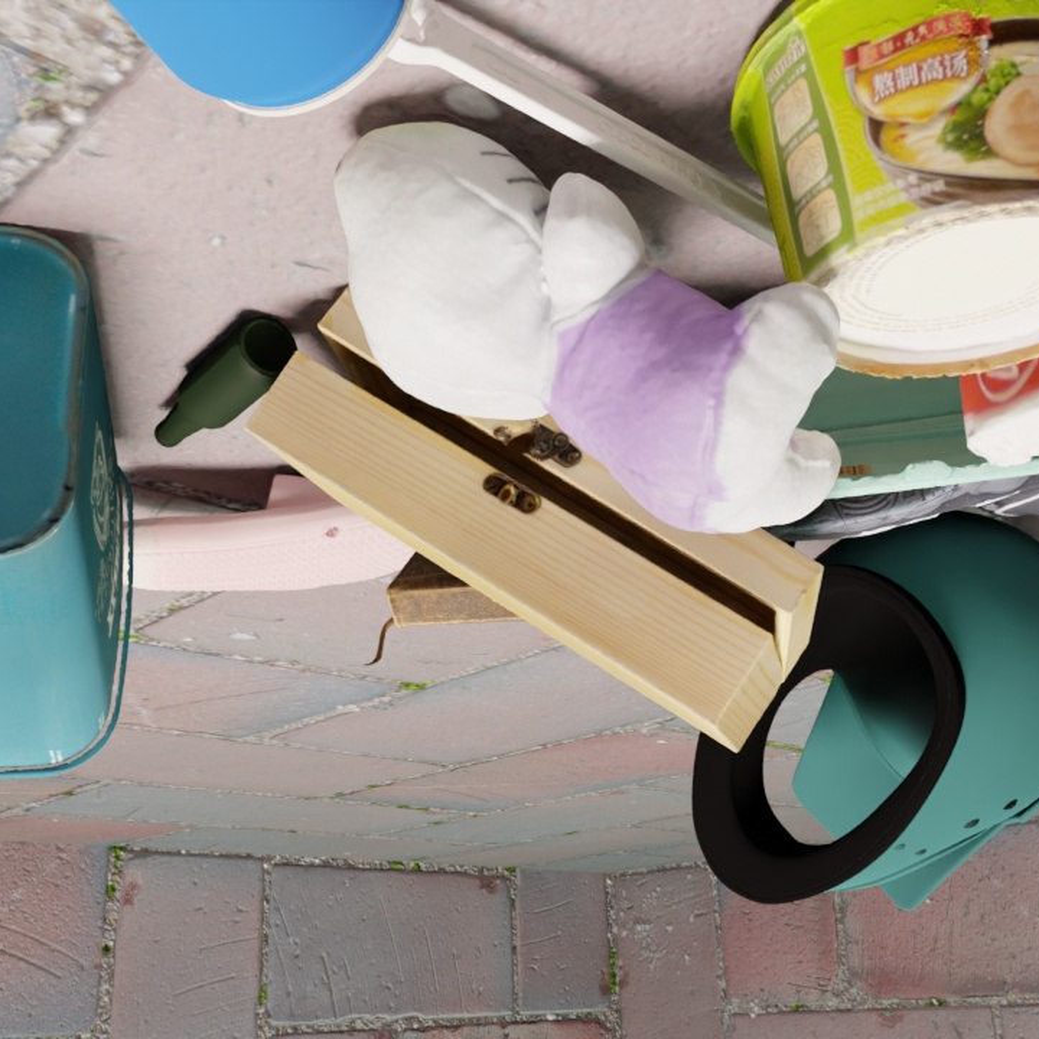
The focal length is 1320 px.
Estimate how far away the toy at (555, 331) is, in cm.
49.3
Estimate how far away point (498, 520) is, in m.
0.563
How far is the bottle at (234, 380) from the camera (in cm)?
65.8
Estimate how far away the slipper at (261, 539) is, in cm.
81.3
